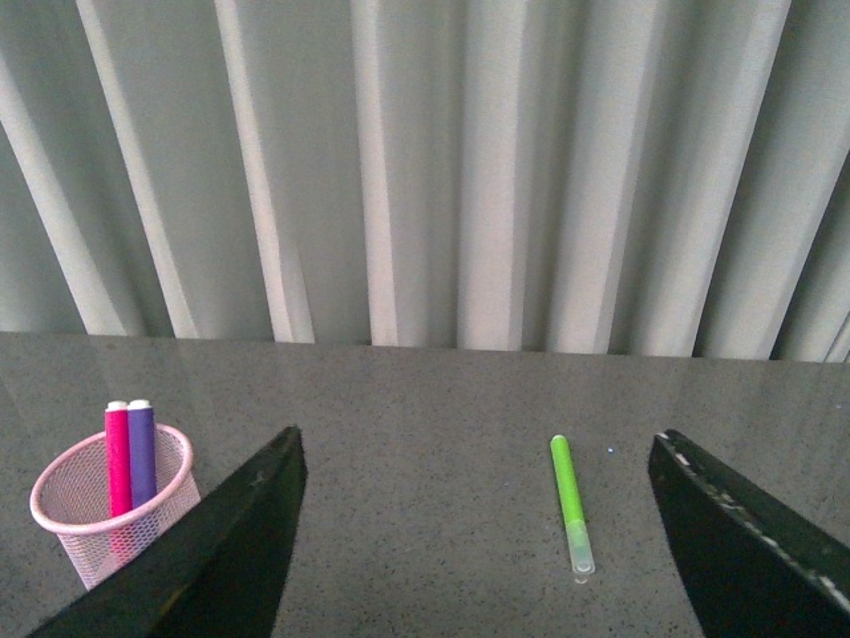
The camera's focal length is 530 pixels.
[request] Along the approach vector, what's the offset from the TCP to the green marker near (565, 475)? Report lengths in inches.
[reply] Around 9.6 in.
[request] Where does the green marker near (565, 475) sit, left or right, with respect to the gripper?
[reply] Right.
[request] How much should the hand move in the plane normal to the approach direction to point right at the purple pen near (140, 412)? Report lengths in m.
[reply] 0.196 m left, 0.152 m down.
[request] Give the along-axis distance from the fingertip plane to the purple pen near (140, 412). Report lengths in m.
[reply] Around 0.193 m.
